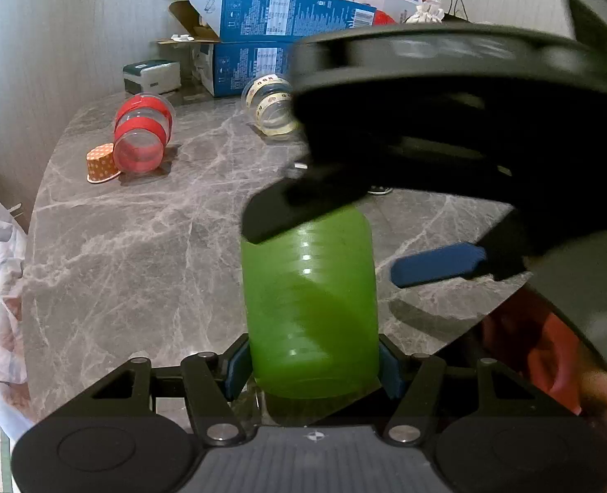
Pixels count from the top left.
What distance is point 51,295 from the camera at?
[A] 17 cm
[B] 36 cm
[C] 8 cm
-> A
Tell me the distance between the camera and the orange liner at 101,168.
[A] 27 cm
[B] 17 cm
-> A
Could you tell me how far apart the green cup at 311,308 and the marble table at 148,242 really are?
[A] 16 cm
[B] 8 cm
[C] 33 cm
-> A
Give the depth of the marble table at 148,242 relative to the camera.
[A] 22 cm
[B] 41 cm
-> A
